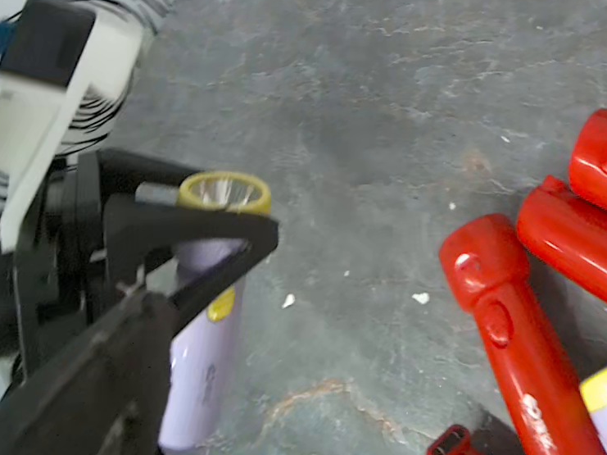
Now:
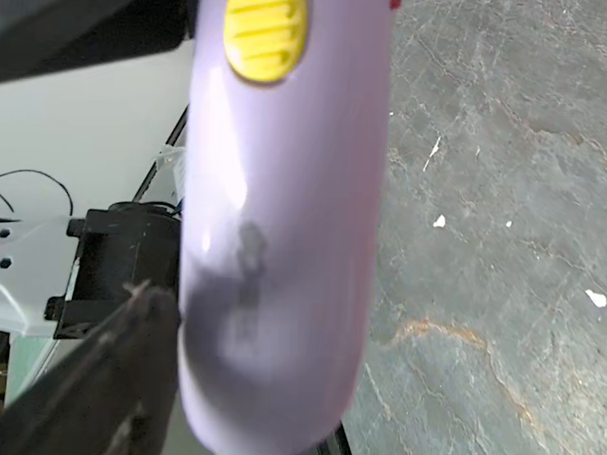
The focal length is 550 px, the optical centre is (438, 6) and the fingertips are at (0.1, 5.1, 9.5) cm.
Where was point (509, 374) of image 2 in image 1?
[368, 398]
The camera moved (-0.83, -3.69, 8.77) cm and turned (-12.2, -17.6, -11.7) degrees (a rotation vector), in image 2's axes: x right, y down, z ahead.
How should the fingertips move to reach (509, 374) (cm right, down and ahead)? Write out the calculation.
In image 1: (368, 398)
Lens distortion: small
Without the rotation = (368, 398) rotated by (12.2, 17.6, 11.7) degrees = (478, 237)
Shift in y = 237 - 374 = -137 px
Pixels from centre = 237 - 6 = 231 px
Depth = (focal length * move down - pixels from centre * move ahead) / shift = (550 * (-3.69) - 231 * 8.77) / (-137) = (-2029.5 - 2025.87) / (-137) = -4055.37 / (-137) = 29.6 cm
Right of the camera ≈ 3.9 cm
Down from the camera ≈ 18.5 cm
Offset = (right, down, depth) - fingertips = (3.9, 18.5, 29.6) - (0.1, 5.1, 9.5) = (3.8, 13.4, 20.1) cm
Between the fingers? no
